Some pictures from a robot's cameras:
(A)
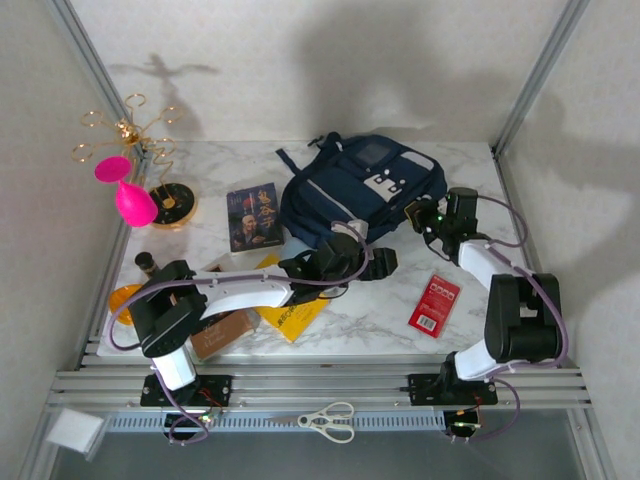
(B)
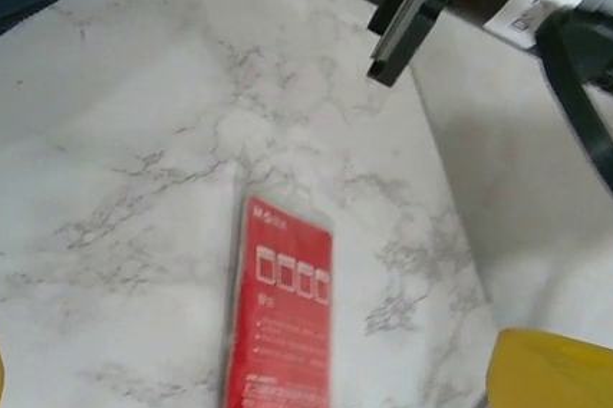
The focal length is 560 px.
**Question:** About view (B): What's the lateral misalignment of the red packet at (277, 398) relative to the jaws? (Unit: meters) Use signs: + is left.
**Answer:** -0.016

